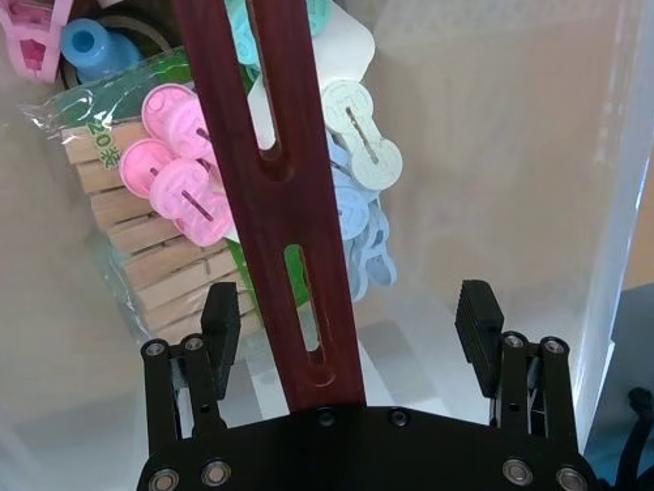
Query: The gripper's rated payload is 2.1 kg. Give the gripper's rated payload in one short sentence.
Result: The gripper's rated payload is 2.1 kg.
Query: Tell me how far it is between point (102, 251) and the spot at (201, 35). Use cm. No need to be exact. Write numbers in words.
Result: twenty-one centimetres
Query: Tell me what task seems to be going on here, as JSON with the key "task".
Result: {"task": "a gripper reaching into a bin to pick up small household items"}
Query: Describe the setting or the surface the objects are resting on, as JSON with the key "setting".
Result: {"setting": "inside a translucent plastic bin"}
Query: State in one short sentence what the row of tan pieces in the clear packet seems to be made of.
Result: The tan pieces seem to be made of wood.
